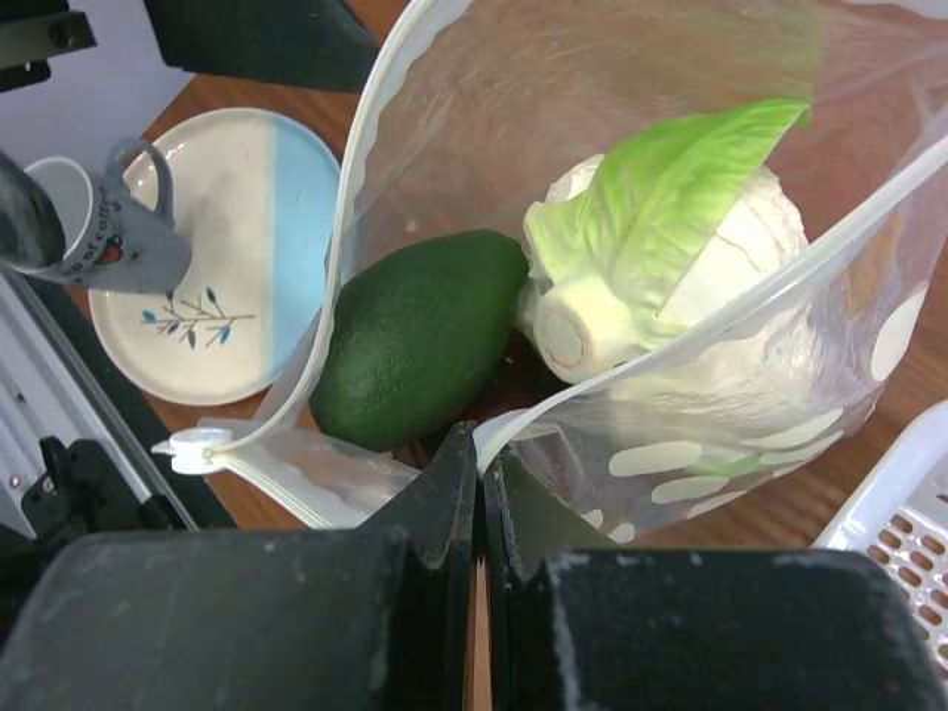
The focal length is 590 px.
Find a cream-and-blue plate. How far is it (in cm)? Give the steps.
Location: (255, 174)
Edges: (163, 397), (284, 117)
Apparent size = √((284 − 163)² + (397 − 117)²) = 305 px
Actual size ≈ 20.7 cm
Distance = focal length × actual size ÷ apparent size = 590 × 20.7 ÷ 305 = 40.0 cm
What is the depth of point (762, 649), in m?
0.030
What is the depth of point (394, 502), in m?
0.092
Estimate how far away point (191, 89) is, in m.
0.434
